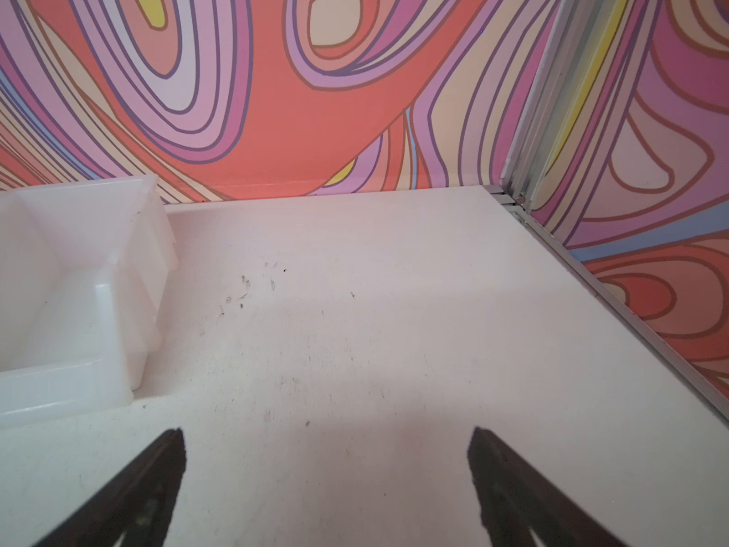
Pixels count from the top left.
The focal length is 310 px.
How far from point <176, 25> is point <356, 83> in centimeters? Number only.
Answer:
20.9
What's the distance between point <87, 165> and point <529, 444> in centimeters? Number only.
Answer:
54.5
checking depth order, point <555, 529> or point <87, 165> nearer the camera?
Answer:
point <555, 529>
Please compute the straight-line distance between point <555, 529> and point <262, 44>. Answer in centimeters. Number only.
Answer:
42.5
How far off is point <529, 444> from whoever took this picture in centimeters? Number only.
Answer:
19.4
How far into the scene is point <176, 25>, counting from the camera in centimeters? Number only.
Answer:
30.8
